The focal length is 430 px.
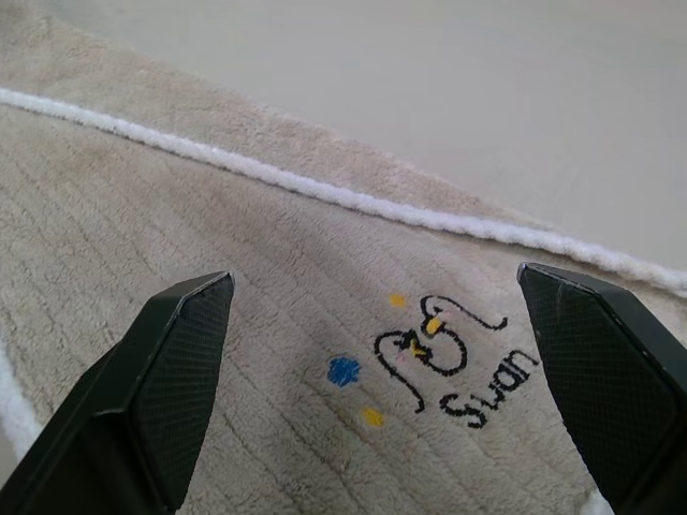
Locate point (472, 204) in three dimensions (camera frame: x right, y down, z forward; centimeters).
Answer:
(6.0, -2.3, 19.7)

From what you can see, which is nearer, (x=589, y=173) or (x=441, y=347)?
(x=441, y=347)

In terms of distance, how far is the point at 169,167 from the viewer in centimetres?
20.0

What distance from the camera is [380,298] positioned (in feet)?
0.52

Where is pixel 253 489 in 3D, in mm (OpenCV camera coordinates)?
(-24, 64, 114)

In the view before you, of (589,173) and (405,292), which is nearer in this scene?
(405,292)

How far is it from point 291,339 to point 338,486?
0.158 ft

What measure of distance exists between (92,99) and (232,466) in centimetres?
22.1

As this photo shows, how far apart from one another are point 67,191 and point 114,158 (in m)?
0.03

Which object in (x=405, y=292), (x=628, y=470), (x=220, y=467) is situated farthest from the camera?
(x=405, y=292)

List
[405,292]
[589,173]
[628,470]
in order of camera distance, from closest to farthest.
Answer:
[628,470] → [405,292] → [589,173]

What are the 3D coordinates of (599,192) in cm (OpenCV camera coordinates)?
(12.9, -3.1, 21.2)

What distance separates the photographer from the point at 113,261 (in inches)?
6.41

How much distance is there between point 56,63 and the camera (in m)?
0.27

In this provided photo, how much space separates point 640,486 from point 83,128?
0.26m

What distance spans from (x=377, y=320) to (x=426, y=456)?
4.8 cm

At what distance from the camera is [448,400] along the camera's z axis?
13.5 cm

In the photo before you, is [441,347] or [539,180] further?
[539,180]

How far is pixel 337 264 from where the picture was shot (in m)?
0.17

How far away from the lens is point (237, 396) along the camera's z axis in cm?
13.1

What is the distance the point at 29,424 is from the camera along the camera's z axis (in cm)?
12.3

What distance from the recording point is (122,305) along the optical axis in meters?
0.15

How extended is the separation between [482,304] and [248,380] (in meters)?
0.09
